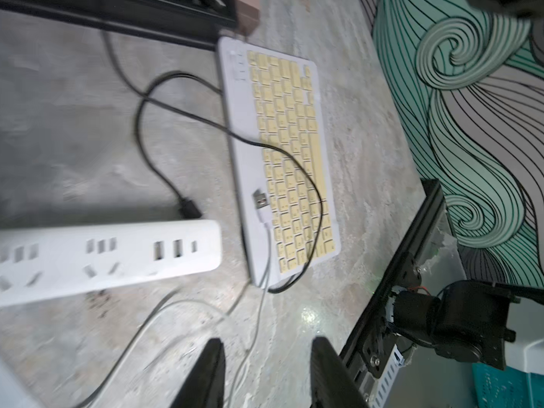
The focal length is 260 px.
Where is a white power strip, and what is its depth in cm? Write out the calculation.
Position in the image: (20, 266)
Edge pixels: (53, 228), (65, 295)
Size in pixels = √((65 - 53)² + (295 - 228)²) = 68 px
True size ≈ 4.0 cm
Distance from the camera = focal length × true size / size in pixels = 260 × 4.0 / 68 = 15.3 cm
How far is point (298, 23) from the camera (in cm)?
34.4
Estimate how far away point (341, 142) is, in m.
0.383
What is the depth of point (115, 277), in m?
0.176
